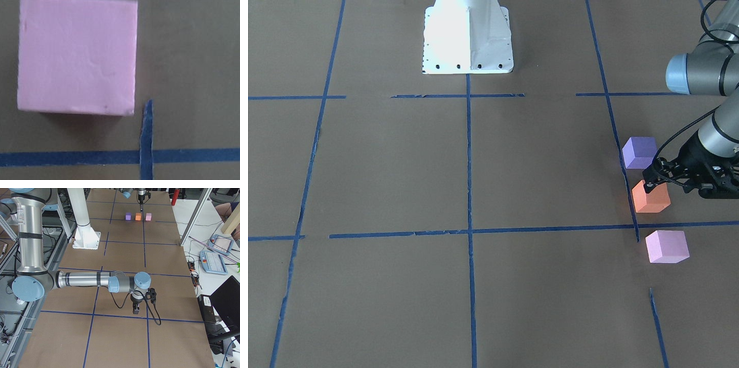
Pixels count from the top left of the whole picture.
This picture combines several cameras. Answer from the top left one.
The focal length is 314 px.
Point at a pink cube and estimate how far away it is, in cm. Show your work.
Position in the image: (78, 53)
Opposite edges: (18, 52), (135, 57)
Size in the image = sqrt((135 - 18)^2 + (57 - 52)^2) = 117 px
True size: about 6.2 cm
Distance from the camera = focal length * true size / size in the image = 314 * 6.2 / 117 = 16.6 cm
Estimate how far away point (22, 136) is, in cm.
22.1
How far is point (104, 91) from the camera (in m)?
0.168
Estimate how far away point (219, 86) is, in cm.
23.4
